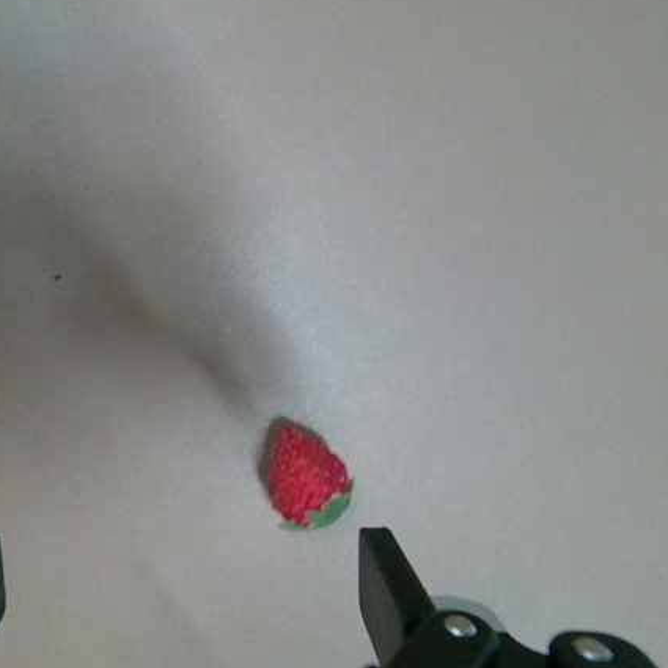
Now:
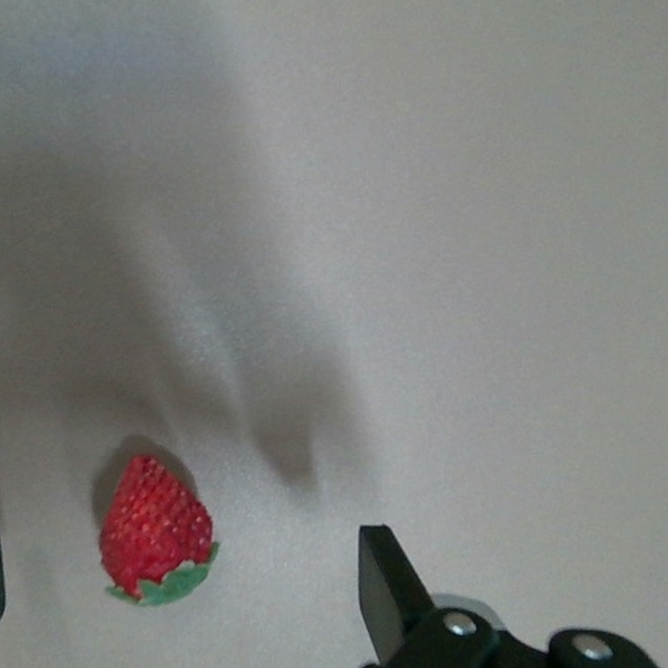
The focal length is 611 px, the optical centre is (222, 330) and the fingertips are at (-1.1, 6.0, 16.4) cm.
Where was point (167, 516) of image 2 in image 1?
[314, 465]
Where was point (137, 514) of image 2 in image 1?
[293, 468]
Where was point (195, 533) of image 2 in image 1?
[336, 474]
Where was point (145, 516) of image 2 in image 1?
[299, 468]
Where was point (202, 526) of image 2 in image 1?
[339, 469]
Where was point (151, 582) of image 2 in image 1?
[314, 511]
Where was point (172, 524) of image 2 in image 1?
[319, 470]
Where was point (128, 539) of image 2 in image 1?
[291, 486]
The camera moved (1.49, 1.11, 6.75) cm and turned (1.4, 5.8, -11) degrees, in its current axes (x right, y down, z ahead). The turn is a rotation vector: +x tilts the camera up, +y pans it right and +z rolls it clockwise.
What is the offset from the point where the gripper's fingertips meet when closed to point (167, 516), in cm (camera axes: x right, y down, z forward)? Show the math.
Match in image 1: (314, 465)
Lens distortion: small
With the camera's turn undone = (314, 465) rotated by (-1.4, -5.8, 11) degrees = (224, 489)
Parallax in x = 224 − 167 = 57 px
Pixels from centre = 224 − 222 = 2 px
Depth = (focal length × move right − pixels from centre × move ahead) ÷ parallax = (611 × 1.49 − 2 × 6.75) ÷ 57 = (910.39 − 13.5) ÷ 57 = 896.89 ÷ 57 = 15.7 cm
Right of the camera = (x − centre x) × depth ÷ focal length = (167 − 222) × 15.7 ÷ 611 = -1.4 cm
Down from the camera = (y − centre y) × depth ÷ focal length = (516 − 330) × 15.7 ÷ 611 = 4.8 cm
From the fingertips = (right, down, depth) − fingertips = (-1.4, 4.8, 15.7) − (-1.1, 6.0, 16.4) = (-0.3, -1.2, -0.7) cm
Would the fingertips close on that exact spot? maybe
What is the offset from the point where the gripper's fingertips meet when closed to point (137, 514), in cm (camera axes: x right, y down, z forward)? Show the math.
Match in image 1: (293, 468)
Lens distortion: small
With the camera's turn undone = (293, 468) rotated by (-1.4, -5.8, 11) degrees = (202, 488)
Parallax in x = 202 − 137 = 65 px
Pixels from centre = 202 − 222 = -20 px
Depth = (focal length × move right − pixels from centre × move ahead) ÷ parallax = (611 × 1.49 − (-20) × 6.75) ÷ 65 = (910.39 − (-135)) ÷ 65 = 1045.39 ÷ 65 = 16.1 cm
Right of the camera = (x − centre x) × depth ÷ focal length = (137 − 222) × 16.1 ÷ 611 = -2.2 cm
Down from the camera = (y − centre y) × depth ÷ focal length = (514 − 330) × 16.1 ÷ 611 = 4.8 cm
From the fingertips = (right, down, depth) − fingertips = (-2.2, 4.8, 16.1) − (-1.1, 6.0, 16.4) = (-1.1, -1.2, -0.3) cm
Would the fingertips close on that exact spot? maybe
